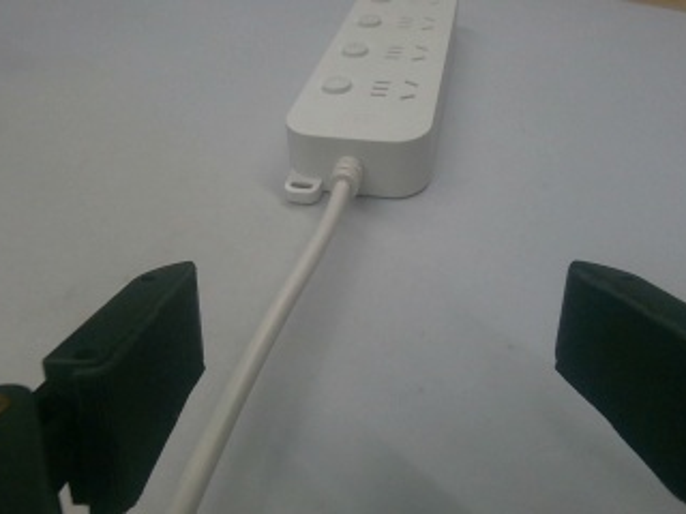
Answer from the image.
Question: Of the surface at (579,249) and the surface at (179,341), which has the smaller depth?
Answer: surface at (179,341)

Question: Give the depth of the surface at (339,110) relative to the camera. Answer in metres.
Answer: 0.217

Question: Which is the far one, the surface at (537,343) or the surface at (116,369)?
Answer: surface at (537,343)

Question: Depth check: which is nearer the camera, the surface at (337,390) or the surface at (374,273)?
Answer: surface at (337,390)

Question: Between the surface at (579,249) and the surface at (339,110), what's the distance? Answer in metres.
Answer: 0.121

